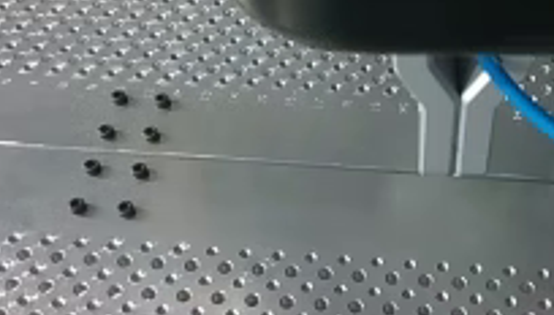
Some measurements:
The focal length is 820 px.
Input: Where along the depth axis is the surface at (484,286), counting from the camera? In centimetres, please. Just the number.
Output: 48.0
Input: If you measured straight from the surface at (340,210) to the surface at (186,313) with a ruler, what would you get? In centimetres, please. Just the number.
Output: 11.1
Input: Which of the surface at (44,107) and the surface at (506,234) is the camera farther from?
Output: surface at (44,107)
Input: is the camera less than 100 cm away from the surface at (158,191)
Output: Yes
